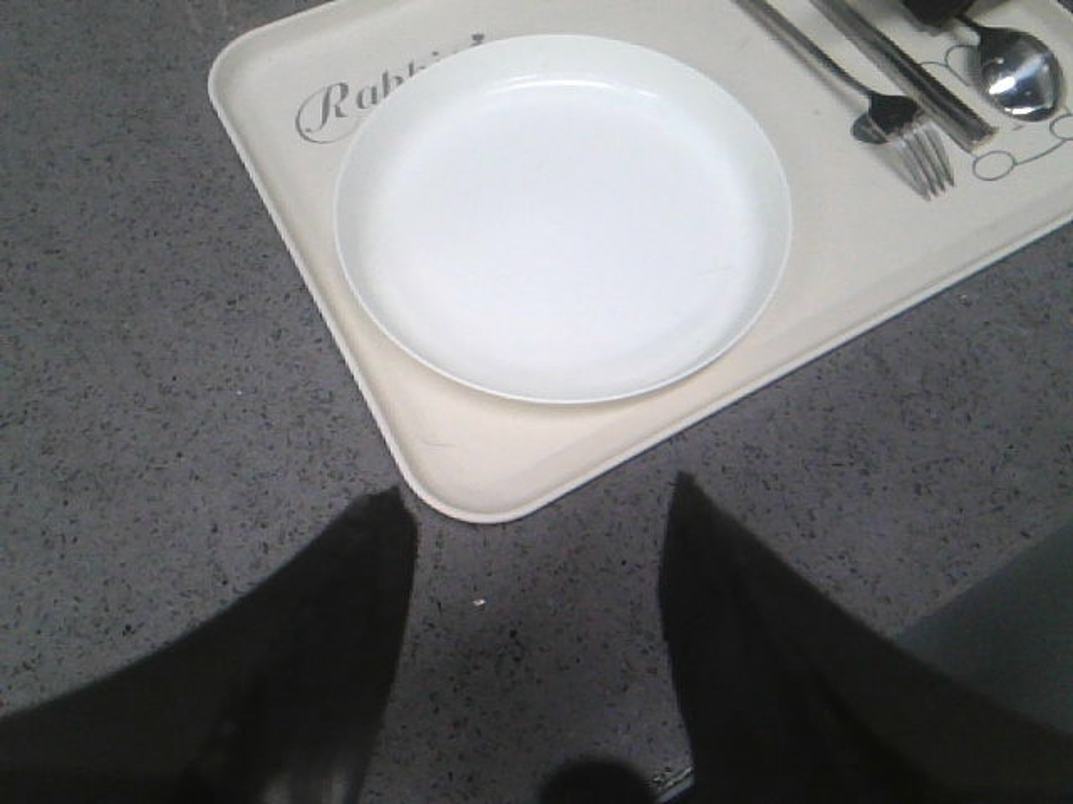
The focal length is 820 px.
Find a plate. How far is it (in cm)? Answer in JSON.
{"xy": [564, 205], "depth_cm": 35.5}
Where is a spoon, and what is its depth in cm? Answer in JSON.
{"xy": [1018, 71], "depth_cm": 38.8}
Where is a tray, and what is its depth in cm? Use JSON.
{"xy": [292, 87], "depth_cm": 38.8}
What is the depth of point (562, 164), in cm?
36.5
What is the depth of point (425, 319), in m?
0.33
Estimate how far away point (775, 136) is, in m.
0.38
